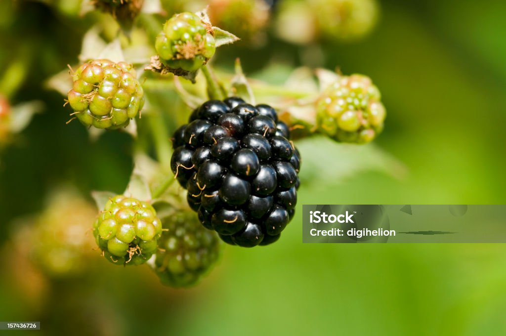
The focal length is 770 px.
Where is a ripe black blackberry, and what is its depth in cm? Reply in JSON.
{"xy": [238, 170], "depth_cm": 9.9}
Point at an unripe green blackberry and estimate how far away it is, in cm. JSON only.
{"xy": [63, 236], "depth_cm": 13.6}
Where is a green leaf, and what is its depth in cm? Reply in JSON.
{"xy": [344, 161], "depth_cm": 14.6}
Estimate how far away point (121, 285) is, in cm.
15.4
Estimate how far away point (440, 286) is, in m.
0.167
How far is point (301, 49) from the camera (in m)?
0.163
